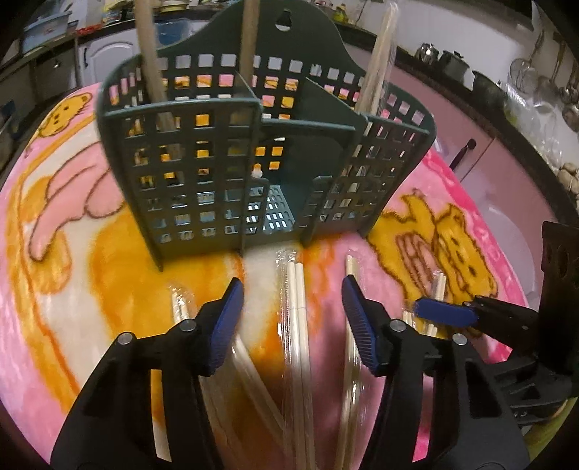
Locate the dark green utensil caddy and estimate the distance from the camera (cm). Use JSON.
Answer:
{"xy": [203, 174], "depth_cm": 9.7}

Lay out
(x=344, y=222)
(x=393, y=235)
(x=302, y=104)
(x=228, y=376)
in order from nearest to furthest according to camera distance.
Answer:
(x=228, y=376), (x=302, y=104), (x=344, y=222), (x=393, y=235)

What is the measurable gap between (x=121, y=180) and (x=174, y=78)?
78 millimetres

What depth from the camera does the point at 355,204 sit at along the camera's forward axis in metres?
0.156

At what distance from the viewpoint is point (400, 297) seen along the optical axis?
164 mm

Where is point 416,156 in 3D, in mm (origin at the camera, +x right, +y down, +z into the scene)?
(85, -50, 126)

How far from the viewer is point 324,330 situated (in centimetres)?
13.5

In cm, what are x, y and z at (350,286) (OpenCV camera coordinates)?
(3.2, 2.9, 11.0)

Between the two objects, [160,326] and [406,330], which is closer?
[406,330]

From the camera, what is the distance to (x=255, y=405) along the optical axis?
0.315 feet

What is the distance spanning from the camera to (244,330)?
12.4 centimetres

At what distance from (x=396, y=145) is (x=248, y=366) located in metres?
0.155

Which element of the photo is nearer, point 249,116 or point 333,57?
point 249,116

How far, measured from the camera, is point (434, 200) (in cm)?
25.6

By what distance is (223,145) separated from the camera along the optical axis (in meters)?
0.084

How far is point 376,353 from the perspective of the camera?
6.7 cm

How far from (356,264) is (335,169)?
8.6 centimetres

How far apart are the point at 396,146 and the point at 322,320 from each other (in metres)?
0.121

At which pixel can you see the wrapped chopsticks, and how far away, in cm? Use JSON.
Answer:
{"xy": [297, 300], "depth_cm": 13.2}
